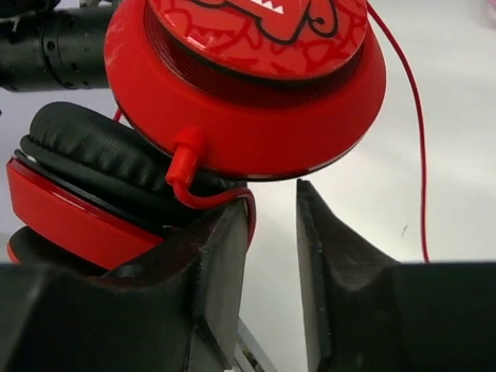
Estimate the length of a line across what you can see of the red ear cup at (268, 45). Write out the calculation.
Actual size ≈ 7.6 cm
Opposite edges: (111, 87), (367, 20)
Apparent size = √((367 - 111)² + (87 - 20)²) = 265 px
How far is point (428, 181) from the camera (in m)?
0.439
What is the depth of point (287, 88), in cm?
11.1
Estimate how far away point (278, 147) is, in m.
0.113
